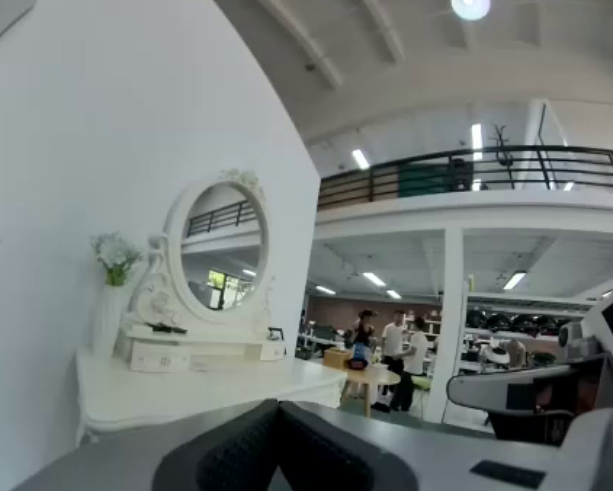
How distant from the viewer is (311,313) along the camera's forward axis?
587.8 centimetres

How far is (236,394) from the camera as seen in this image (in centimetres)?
42.4

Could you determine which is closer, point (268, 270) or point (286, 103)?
point (268, 270)

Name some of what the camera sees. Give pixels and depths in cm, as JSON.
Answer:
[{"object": "table", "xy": [192, 375], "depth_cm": 47.6}]

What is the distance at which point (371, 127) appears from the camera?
4.65m

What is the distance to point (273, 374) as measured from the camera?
2.236ft

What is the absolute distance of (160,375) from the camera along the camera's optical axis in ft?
1.36

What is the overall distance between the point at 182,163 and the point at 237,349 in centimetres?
81.8

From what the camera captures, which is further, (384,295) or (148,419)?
(384,295)

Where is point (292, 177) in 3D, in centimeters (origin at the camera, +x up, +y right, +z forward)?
(42.8, -8.1, 140.1)

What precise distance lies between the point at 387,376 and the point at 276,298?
2.702ft

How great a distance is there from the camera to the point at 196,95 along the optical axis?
2.808 feet

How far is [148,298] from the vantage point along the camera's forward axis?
0.60m

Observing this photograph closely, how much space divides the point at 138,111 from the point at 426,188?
3.24 metres

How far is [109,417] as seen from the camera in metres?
0.18

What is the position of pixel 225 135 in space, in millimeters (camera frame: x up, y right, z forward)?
(531, -361, 978)

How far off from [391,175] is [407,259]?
173.4 centimetres

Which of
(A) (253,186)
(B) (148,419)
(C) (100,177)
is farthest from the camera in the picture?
(A) (253,186)
